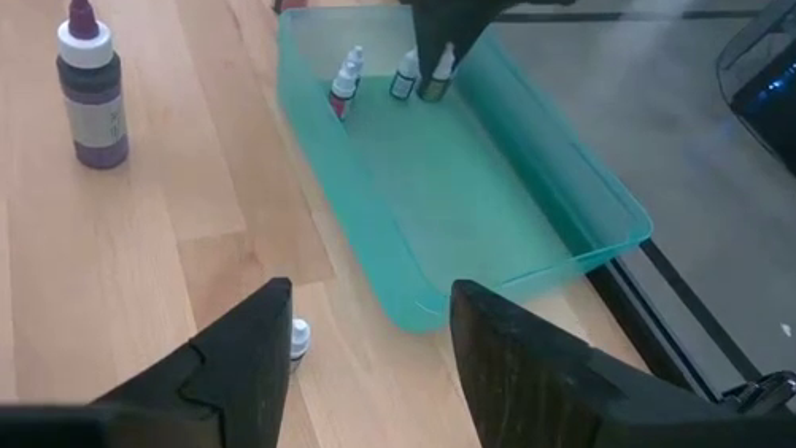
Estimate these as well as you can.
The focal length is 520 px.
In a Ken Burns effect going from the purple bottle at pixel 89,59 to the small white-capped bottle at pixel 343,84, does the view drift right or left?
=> right
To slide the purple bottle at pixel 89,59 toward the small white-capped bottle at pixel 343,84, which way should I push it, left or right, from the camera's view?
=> right
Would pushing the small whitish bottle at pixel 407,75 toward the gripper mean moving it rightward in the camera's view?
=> no
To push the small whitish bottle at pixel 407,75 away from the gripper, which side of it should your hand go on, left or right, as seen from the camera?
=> left
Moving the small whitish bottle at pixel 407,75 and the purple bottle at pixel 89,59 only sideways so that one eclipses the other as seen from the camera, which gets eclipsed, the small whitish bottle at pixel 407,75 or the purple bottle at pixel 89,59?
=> the small whitish bottle
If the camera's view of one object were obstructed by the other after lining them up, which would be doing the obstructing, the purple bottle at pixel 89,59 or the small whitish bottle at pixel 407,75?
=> the purple bottle
